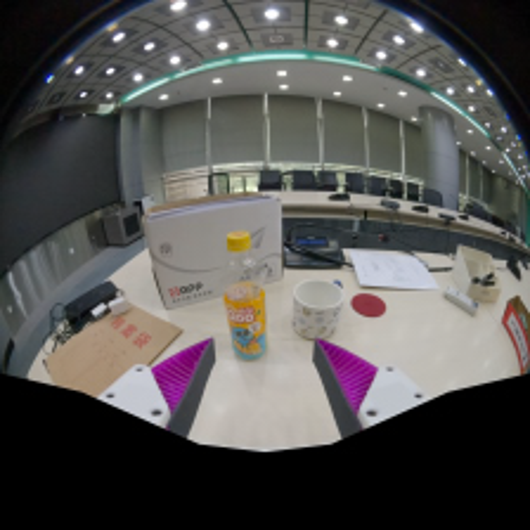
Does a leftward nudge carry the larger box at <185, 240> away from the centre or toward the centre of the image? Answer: away from the centre
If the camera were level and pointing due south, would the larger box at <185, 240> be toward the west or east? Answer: east
